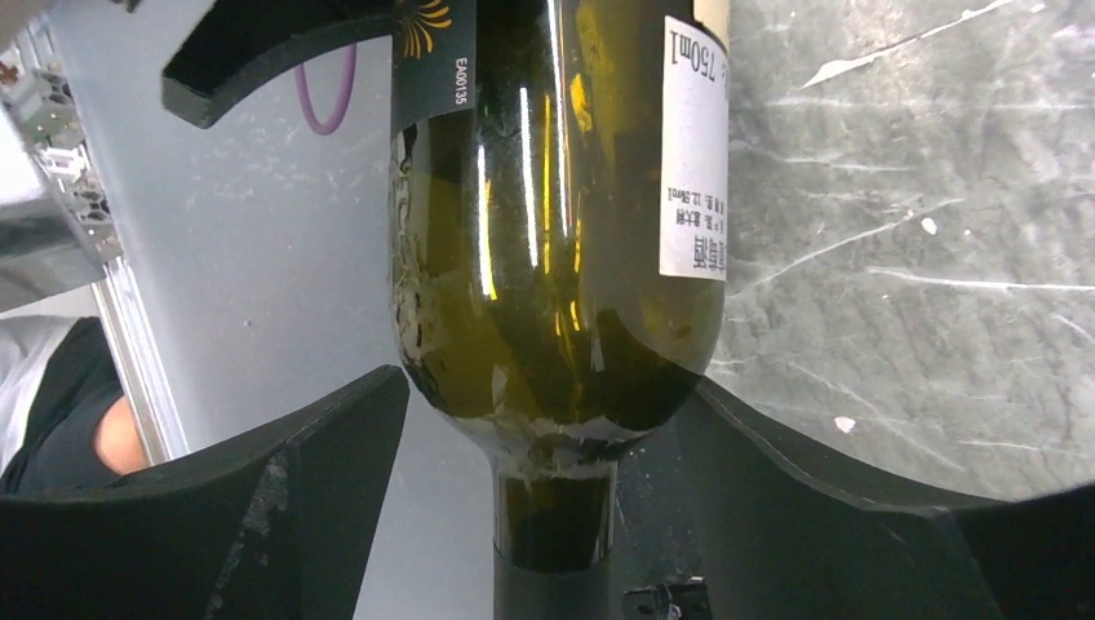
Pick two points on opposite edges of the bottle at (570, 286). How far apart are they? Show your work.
Physical size ≈ 6.7 cm
Endpoints: (393, 286), (723, 286)
Apparent size = 723 − 393 = 330 px
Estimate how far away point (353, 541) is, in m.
0.11
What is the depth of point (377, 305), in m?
0.41
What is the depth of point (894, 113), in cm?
26.3
